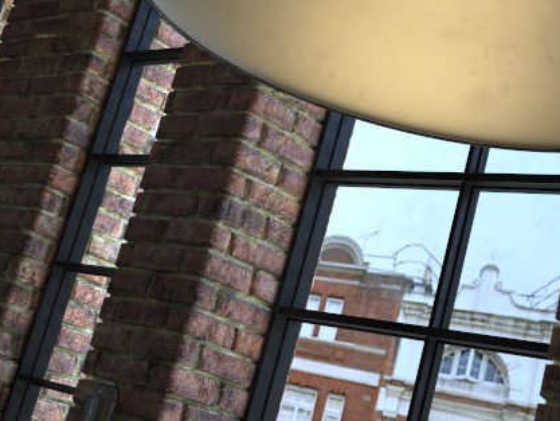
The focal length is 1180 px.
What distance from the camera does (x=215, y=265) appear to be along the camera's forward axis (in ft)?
8.76

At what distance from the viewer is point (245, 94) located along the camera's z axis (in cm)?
275

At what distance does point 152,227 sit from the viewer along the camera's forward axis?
281 cm

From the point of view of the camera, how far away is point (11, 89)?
11.4 ft

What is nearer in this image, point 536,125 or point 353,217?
point 536,125

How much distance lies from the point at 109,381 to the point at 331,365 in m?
0.51

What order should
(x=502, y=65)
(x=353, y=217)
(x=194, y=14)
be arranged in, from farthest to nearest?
(x=353, y=217)
(x=502, y=65)
(x=194, y=14)

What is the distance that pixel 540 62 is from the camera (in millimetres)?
1243

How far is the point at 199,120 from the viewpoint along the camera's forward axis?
9.32 feet

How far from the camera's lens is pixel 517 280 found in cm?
243

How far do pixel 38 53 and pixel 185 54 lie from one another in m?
0.70

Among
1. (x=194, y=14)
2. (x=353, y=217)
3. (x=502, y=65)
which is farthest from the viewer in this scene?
(x=353, y=217)

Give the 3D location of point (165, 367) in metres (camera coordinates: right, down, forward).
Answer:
(-0.25, 0.34, 2.61)

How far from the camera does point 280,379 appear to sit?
2.78 m

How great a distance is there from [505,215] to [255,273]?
1.99 ft

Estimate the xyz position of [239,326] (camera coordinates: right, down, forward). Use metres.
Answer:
(-0.09, 0.26, 2.75)

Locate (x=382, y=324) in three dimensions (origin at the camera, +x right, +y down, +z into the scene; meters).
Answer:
(0.22, 0.24, 2.58)

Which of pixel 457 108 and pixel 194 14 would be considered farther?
pixel 457 108

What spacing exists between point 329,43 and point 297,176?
1.56m

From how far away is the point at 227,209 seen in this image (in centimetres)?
269

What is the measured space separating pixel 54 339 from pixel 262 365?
0.69 m

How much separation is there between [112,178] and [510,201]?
3.95ft

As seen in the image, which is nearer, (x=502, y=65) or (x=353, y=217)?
(x=502, y=65)
